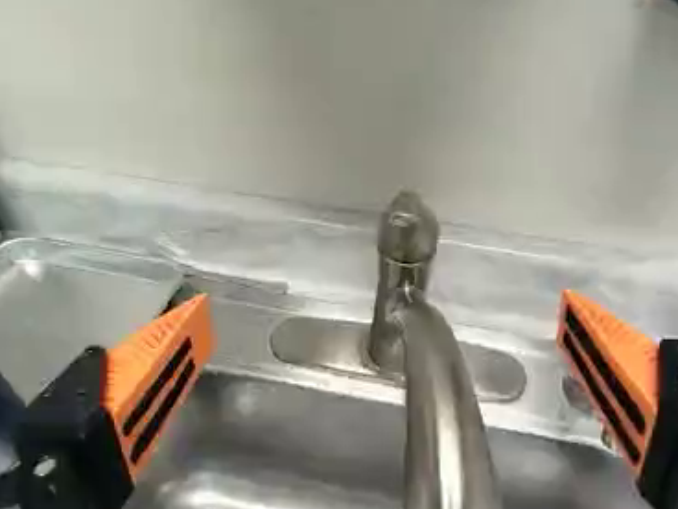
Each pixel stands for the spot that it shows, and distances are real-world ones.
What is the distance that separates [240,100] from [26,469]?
0.360 m

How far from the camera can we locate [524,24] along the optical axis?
304 mm

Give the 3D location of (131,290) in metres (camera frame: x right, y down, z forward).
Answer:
(-0.231, 0.038, 0.527)

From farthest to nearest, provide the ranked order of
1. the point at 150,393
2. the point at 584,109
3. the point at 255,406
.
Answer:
the point at 255,406, the point at 584,109, the point at 150,393

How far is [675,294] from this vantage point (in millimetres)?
418

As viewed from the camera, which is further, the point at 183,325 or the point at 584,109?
the point at 584,109

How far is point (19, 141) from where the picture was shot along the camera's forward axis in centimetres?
53.1

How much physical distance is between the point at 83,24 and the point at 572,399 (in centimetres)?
57.3

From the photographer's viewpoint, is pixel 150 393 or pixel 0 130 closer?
pixel 150 393

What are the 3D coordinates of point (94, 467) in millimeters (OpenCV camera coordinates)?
(-62, 54, 125)

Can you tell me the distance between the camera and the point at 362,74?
366 mm

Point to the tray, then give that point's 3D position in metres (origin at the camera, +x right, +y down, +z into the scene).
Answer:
(52,305), at (-0.315, 0.054, 0.528)

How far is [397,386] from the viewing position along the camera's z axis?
1.435 ft

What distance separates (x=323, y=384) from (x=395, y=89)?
0.937 ft

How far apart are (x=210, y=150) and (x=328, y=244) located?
159mm

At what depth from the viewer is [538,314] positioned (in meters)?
0.477

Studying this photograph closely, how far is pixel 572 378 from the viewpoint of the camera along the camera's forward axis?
434 millimetres

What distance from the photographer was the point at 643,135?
340 millimetres
